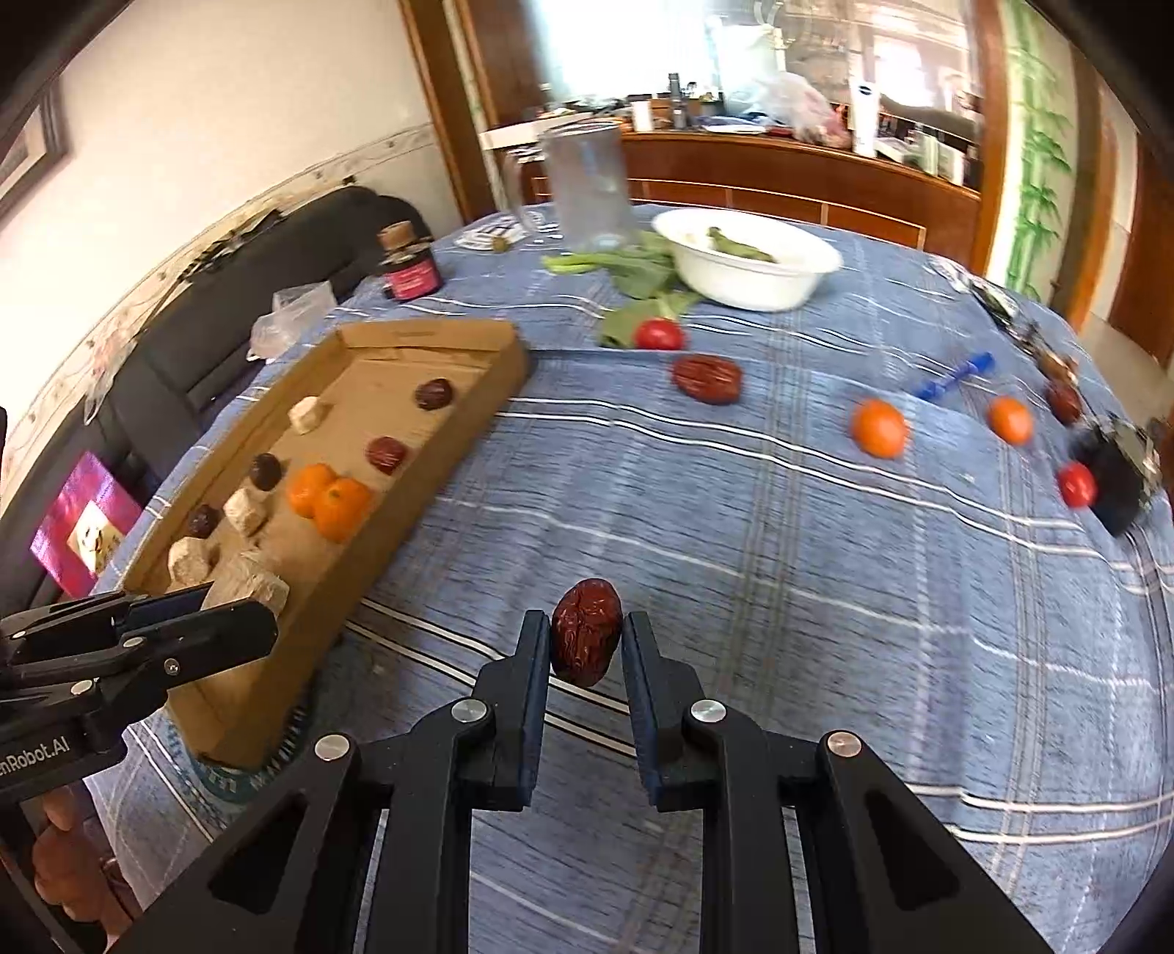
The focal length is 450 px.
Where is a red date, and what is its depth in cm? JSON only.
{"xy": [585, 641], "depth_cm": 11.5}
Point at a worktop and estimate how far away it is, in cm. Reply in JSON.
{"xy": [808, 558], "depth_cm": 18.2}
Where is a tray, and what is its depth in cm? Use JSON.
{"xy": [470, 412], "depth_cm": 24.7}
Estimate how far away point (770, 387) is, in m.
0.25
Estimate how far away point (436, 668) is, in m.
0.18
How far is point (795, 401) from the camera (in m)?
0.24
